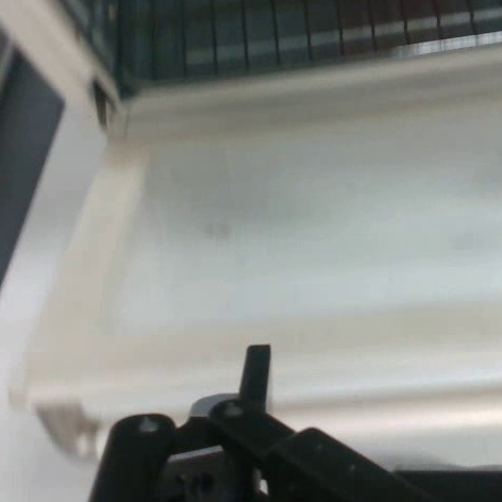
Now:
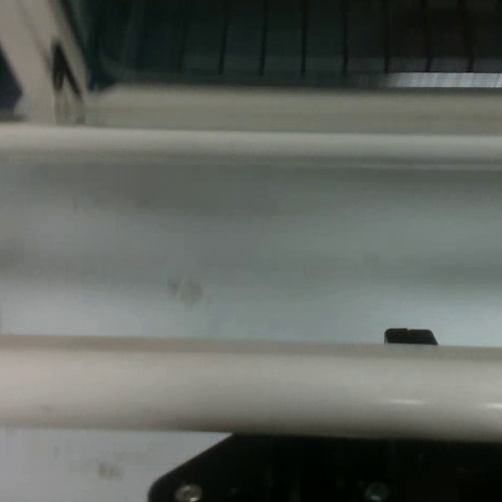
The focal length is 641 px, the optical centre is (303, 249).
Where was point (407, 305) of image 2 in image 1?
[380, 218]
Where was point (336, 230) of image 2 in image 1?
[322, 168]
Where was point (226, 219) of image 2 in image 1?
[238, 172]
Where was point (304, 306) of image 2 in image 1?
[305, 229]
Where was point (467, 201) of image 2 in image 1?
[418, 130]
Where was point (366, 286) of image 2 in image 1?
[348, 208]
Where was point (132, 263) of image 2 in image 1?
[177, 215]
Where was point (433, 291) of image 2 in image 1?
[398, 205]
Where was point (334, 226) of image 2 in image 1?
[320, 165]
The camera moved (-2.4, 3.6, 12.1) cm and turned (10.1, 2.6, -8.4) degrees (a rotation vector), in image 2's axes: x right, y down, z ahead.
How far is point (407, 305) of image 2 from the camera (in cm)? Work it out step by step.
Same point in image 1: (380, 218)
Lens distortion: small
Without the rotation = (380, 218) rotated by (-10.1, -2.6, 8.4) degrees = (347, 341)
Shift in x = 347 - 407 = -60 px
Pixels from centre = 347 - 303 = 44 px
Depth = (focal length * move right - pixels from centre * move ahead) / shift = (641 * (-2.4) - 44 * 12.1) / (-60) = (-1538.4 - 532.4) / (-60) = -2070.8 / (-60) = 34.5 cm
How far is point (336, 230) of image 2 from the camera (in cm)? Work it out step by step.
Same point in image 1: (322, 168)
Lens distortion: small
Without the rotation = (322, 168) rotated by (-10.1, -2.6, 8.4) degrees = (296, 283)
Shift in y = 283 - 230 = 53 px
Pixels from centre = 283 - 249 = 34 px
Depth = (focal length * move down - pixels from centre * move ahead) / shift = (641 * 3.6 - 34 * 12.1) / 53 = (2307.6 - 411.4) / 53 = 1896.2 / 53 = 35.8 cm
